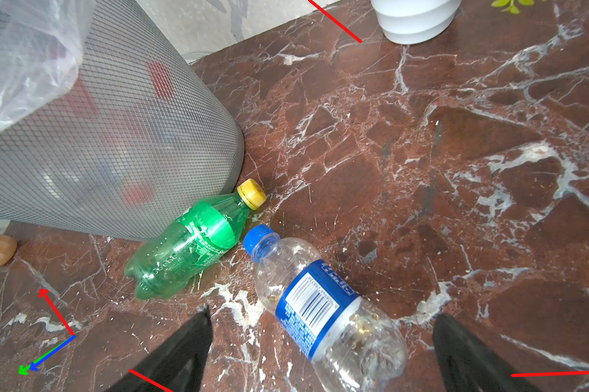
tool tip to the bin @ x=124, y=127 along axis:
141 mm
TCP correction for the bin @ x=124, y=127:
166 mm left, 45 mm up
